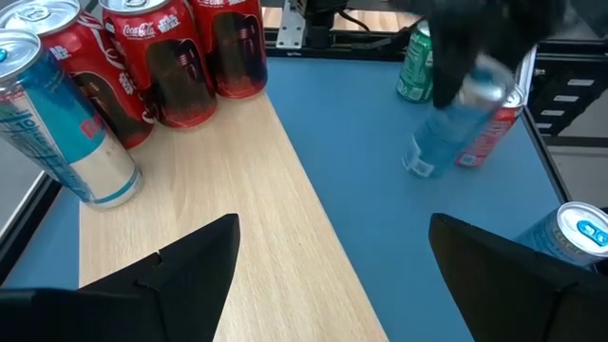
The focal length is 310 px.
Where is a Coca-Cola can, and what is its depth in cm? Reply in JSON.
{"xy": [150, 28], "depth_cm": 22.5}
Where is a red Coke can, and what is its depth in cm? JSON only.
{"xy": [229, 18], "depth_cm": 25.6}
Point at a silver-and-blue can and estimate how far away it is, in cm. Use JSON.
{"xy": [53, 126], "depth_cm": 18.8}
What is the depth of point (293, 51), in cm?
61.7
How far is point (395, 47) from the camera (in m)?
0.599
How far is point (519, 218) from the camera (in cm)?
43.4
